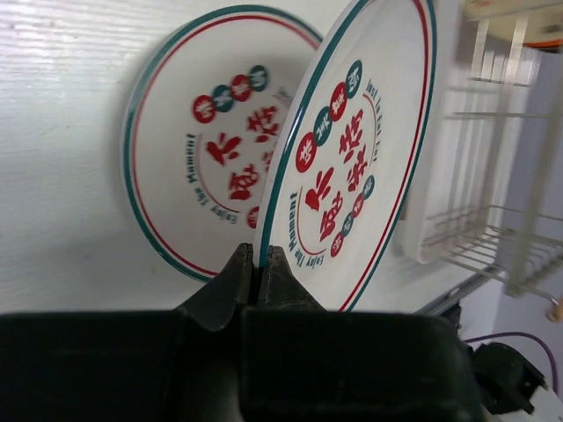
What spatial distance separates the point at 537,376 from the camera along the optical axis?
46.0cm

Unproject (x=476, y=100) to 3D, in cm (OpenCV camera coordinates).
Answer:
(27.0, -15.3, 45.8)

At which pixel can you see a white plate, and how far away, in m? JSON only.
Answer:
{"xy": [352, 158], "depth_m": 0.204}

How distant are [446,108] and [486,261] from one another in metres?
0.378

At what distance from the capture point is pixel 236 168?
0.254 m

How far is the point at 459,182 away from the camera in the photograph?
47.8 cm

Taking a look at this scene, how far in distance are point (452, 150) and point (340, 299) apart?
317 mm

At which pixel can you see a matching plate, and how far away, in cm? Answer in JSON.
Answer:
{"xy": [194, 158], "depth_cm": 23.2}

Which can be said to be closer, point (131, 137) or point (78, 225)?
point (131, 137)

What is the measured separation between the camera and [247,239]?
0.277 meters

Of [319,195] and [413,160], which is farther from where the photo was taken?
[413,160]

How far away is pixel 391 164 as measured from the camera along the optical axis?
0.247 m

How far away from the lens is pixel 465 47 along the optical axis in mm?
410

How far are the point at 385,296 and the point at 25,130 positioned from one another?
0.431 metres

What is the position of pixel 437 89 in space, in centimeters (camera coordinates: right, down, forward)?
(17.2, -13.2, 36.2)

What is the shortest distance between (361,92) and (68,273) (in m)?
0.213

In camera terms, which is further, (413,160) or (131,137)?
(413,160)

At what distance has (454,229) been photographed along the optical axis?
1.638 ft

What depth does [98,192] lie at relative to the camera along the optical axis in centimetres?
22.3
